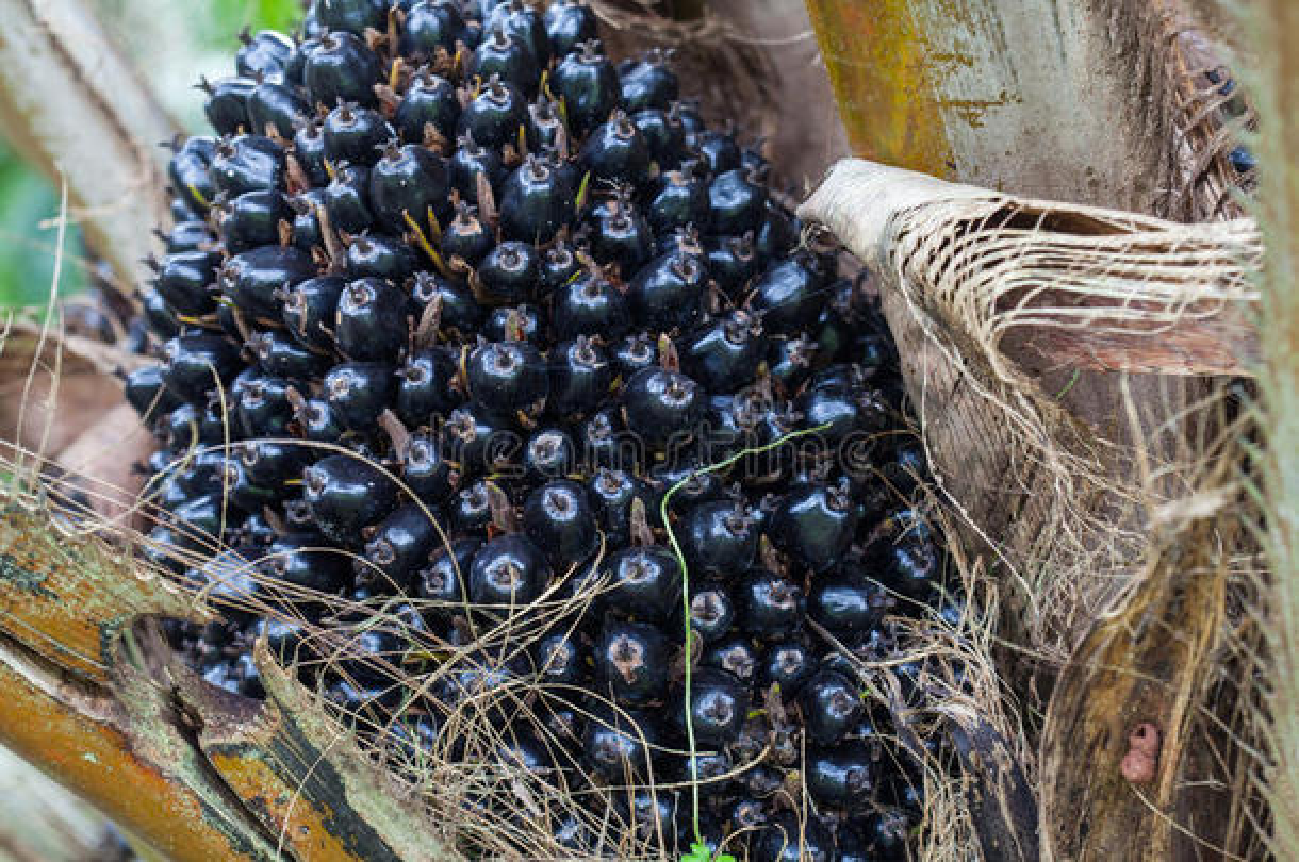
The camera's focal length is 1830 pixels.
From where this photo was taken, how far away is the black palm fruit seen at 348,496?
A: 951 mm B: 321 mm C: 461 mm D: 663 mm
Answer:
D
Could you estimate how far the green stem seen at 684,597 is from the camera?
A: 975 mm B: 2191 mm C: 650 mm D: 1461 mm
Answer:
C
